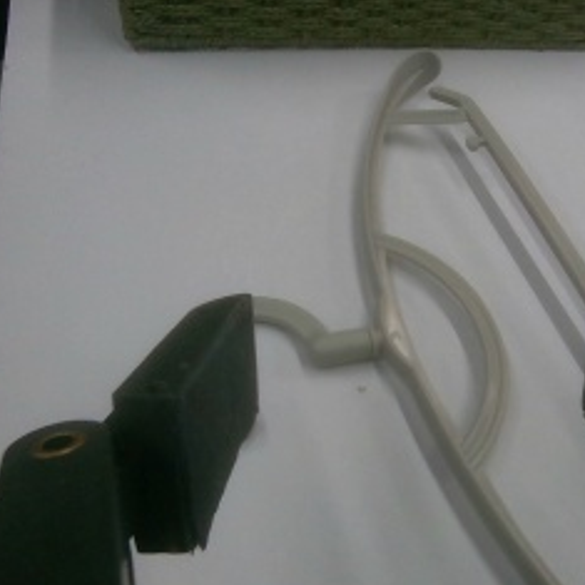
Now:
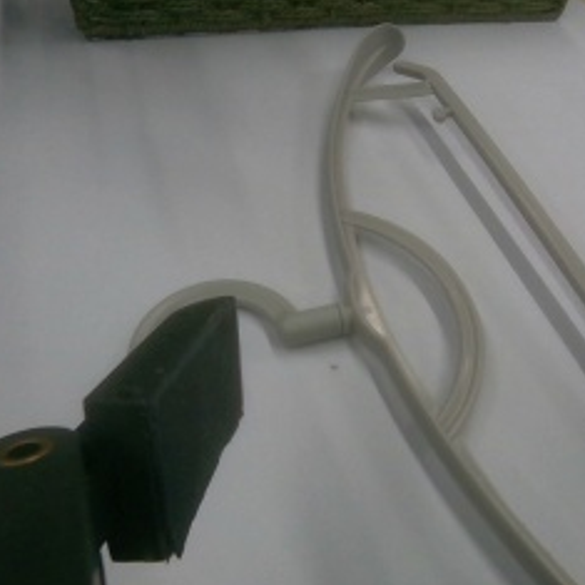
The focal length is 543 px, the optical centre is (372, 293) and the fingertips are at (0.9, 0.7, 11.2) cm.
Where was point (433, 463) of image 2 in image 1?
[455, 491]
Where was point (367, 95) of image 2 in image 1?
[402, 119]
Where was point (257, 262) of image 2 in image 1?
[290, 281]
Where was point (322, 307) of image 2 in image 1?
[352, 329]
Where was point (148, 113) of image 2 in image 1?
[188, 126]
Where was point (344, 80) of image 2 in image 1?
[381, 102]
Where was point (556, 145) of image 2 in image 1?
out of view
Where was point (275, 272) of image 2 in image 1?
[307, 292]
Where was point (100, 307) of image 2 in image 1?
[138, 316]
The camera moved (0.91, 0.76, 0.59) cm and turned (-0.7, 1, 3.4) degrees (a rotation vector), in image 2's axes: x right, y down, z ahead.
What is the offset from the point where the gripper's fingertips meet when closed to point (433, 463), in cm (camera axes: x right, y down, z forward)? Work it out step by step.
Same point in image 1: (455, 491)
Lens distortion: small
Without the rotation = (455, 491) rotated by (0.7, -1, -3.4) degrees = (456, 478)
Disparity in x = 456 − 433 = 23 px
Pixels from centre = 456 − 372 = 84 px
Depth = (focal length × move right − pixels from centre × move ahead) ÷ disparity = (543 × 0.91 − 84 × 0.59) ÷ 23 = (494.13 − 49.56) ÷ 23 = 444.57 ÷ 23 = 19.3 cm
Right of the camera = (x − centre x) × depth ÷ focal length = (433 − 372) × 19.3 ÷ 543 = 2.2 cm
Down from the camera = (y − centre y) × depth ÷ focal length = (463 − 293) × 19.3 ÷ 543 = 6.0 cm
From the fingertips = (right, down, depth) − fingertips = (2.2, 6.0, 19.3) − (0.9, 0.7, 11.2) = (1.3, 5.3, 8.1) cm
Between the fingers? no
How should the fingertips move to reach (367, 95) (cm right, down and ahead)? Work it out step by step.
Same point in image 1: (402, 119)
Lens distortion: small
Without the rotation = (402, 119) rotated by (0.7, -1, -3.4) degrees = (382, 111)
Disparity in y = 111 − 95 = 16 px
Pixels from centre = 111 − 293 = -182 px
Depth = (focal length × move down − pixels from centre × move ahead) ÷ disparity = (543 × 0.76 − (-182) × 0.59) ÷ 16 = (412.68 − (-107.38)) ÷ 16 = 520.06 ÷ 16 = 32.5 cm
Right of the camera = (x − centre x) × depth ÷ focal length = (367 − 372) × 32.5 ÷ 543 = -0.3 cm
Down from the camera = (y − centre y) × depth ÷ focal length = (95 − 293) × 32.5 ÷ 543 = -11.9 cm
From the fingertips = (right, down, depth) − fingertips = (-0.3, -11.9, 32.5) − (0.9, 0.7, 11.2) = (-1.2, -12.6, 21.3) cm
Between the fingers? no
